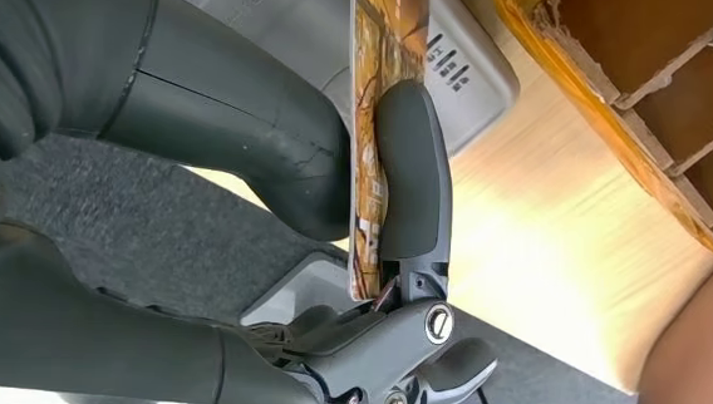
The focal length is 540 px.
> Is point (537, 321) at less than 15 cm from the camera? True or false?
False
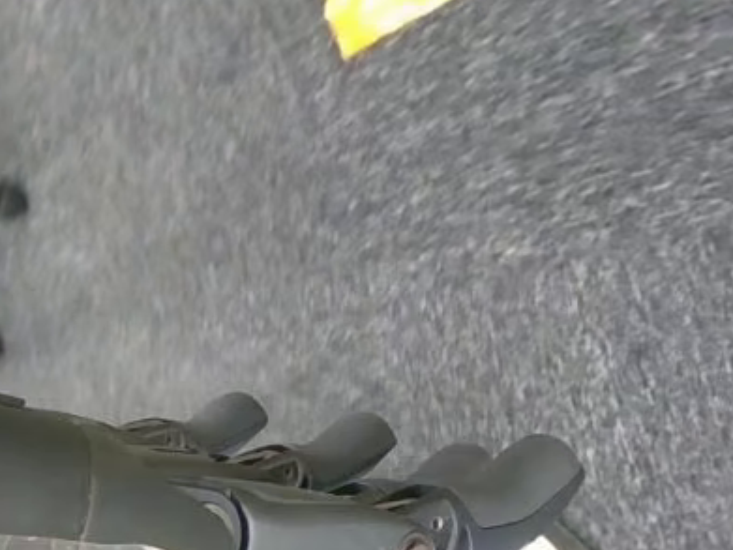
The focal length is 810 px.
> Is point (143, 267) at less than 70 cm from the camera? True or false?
False
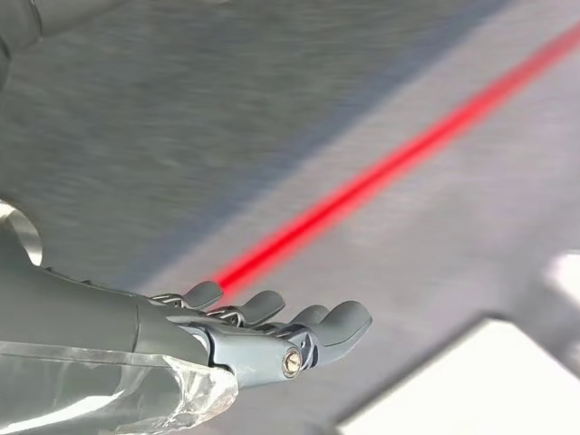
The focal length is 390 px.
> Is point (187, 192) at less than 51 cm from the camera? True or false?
False
